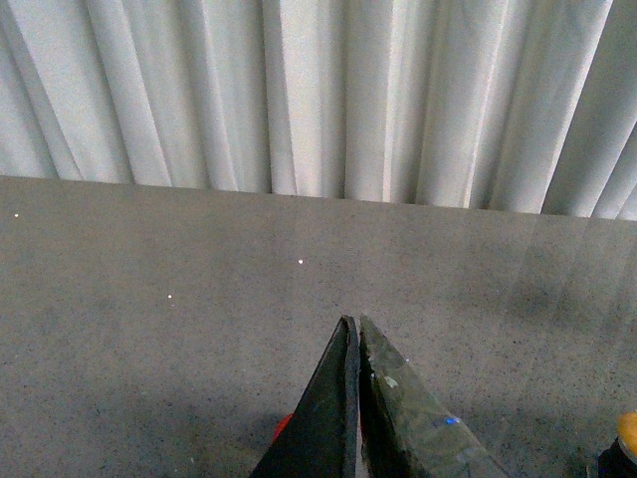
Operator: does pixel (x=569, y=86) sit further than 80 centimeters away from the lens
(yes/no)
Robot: No
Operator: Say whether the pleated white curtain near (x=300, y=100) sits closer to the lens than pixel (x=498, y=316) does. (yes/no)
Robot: No
